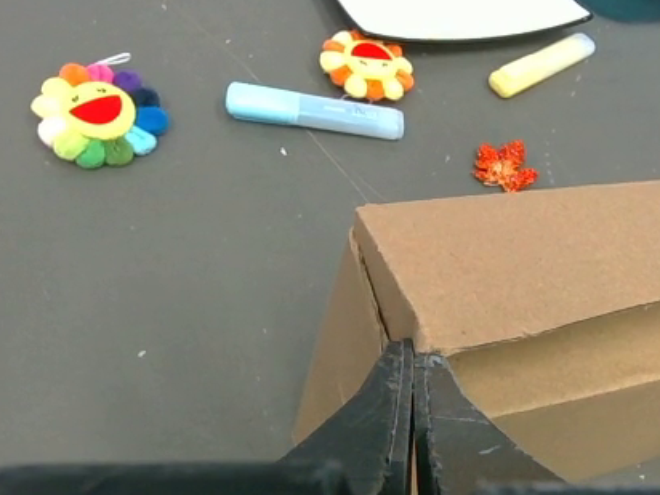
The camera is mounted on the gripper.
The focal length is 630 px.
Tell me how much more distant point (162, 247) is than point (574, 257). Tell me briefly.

Point (162, 247) is farther by 21.0 cm.

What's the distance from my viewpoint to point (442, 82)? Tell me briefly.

Close to 47.9 cm.

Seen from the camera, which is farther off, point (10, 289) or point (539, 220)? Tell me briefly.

Farther: point (10, 289)

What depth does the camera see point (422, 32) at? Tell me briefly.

The depth is 48.0 cm.

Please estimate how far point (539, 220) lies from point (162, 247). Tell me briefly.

Roughly 25.0 cm.

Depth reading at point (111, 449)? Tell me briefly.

Depth: 30.6 cm.

